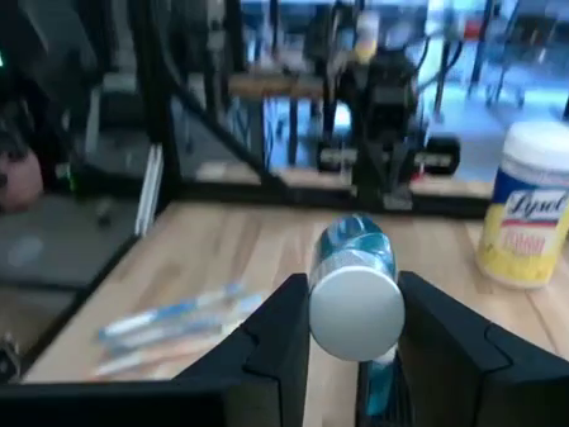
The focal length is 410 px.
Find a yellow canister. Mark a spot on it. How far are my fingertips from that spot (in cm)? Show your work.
Where the fingertips would meet: at (359, 295), depth ≈ 10.9 cm
Yellow canister: at (534, 204), depth ≈ 51.4 cm
Ahead = object depth − fingertip depth = 51.4 − 10.9 = 40.5 cm
Right of the fingertips ≈ 25.7 cm
Down from the fingertips ≈ -4.4 cm
Total distance = √(ahead² + right² + down²) = √(40.5² + 25.7² + (-4.4)²) = 48.2 cm
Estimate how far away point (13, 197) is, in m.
0.656
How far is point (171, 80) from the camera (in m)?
0.667
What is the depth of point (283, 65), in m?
1.868
